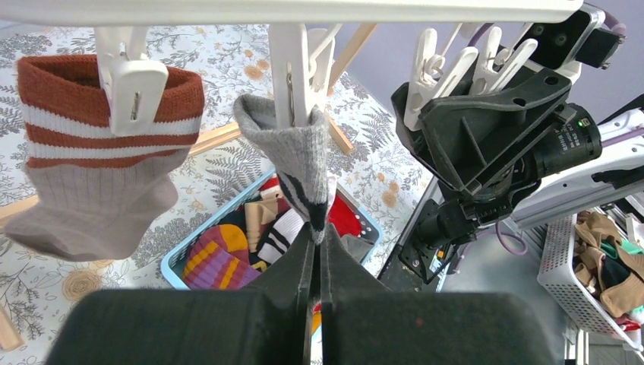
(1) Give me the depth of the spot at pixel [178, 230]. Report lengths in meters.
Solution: 0.489 meters.
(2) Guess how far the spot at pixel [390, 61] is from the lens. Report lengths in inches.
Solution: 32.7 inches.
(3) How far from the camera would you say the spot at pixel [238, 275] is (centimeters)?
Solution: 44.7 centimeters.
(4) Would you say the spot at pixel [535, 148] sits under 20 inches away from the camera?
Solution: Yes.
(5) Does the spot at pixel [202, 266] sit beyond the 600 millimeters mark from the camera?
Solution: No.
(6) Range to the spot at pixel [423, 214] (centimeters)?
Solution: 73.8 centimeters.
